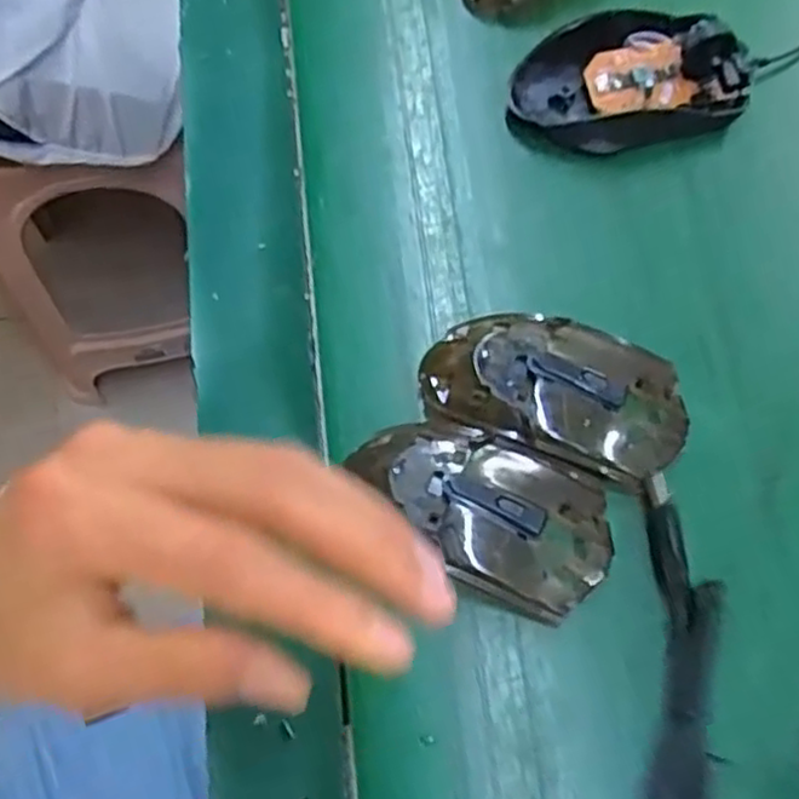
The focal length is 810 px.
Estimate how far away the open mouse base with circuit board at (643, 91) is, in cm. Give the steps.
Endpoints: (510, 81), (752, 81)
Physical span ≈ 11.4 cm
Span in the image = 752 − 510 = 242 px
Distance from the camera = focal length × physical span ÷ span in the image = 810 × 11.4 ÷ 242 = 38.2 cm
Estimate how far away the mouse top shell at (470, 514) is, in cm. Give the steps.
Endpoints: (356, 448), (608, 574)
Physical span ≈ 11.1 cm
Span in the image = √((608 − 356)² + (574 − 448)²) = 282 px
Distance from the camera = focal length × physical span ÷ span in the image = 810 × 11.1 ÷ 282 = 31.9 cm
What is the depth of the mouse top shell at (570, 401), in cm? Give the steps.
Endpoints: (426, 350), (683, 448)
Physical span ≈ 11.3 cm
Span in the image = √((683 − 426)² + (448 − 350)²) = 275 px
Distance from the camera = focal length × physical span ÷ span in the image = 810 × 11.3 ÷ 275 = 33.3 cm
